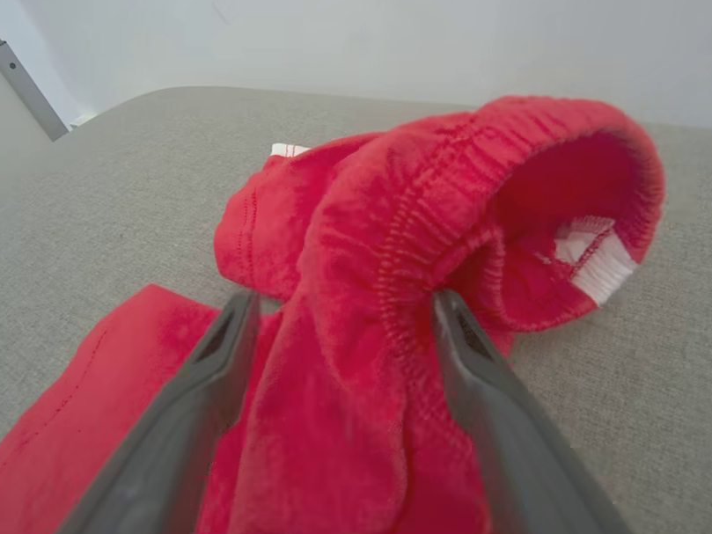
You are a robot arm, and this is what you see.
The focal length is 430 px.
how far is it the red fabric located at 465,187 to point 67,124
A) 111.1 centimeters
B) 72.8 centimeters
A) 111.1 centimeters
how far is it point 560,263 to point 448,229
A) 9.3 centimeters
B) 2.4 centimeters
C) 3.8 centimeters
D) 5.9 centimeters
D) 5.9 centimeters
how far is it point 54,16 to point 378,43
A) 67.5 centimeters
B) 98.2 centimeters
A) 67.5 centimeters
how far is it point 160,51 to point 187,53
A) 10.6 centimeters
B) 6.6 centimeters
B) 6.6 centimeters
